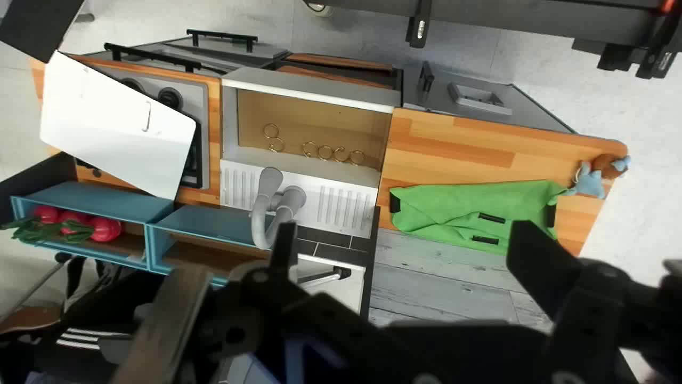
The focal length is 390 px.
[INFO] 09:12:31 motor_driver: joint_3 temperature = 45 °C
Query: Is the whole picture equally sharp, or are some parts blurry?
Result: Some parts are blurry, especially the dark gripper parts close to the camera at the bottom.
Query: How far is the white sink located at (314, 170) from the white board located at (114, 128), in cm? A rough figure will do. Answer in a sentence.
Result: The segment joining the white sink located at (314, 170) and the white board located at (114, 128) has a length of 42 cm.
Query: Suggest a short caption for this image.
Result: Robot's view of a toy-style kitchen
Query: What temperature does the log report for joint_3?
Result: The log reports 45 °C for joint_3.
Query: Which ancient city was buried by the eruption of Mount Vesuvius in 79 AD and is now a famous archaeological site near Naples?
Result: Pompeii was buried by that eruption.
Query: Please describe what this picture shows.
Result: It shows a small kitchen set seen sideways from a robot's camera, with a sink, a stove, a wooden counter, a green cloth and blue shelf boxes, and dark gripper parts in the foreground.
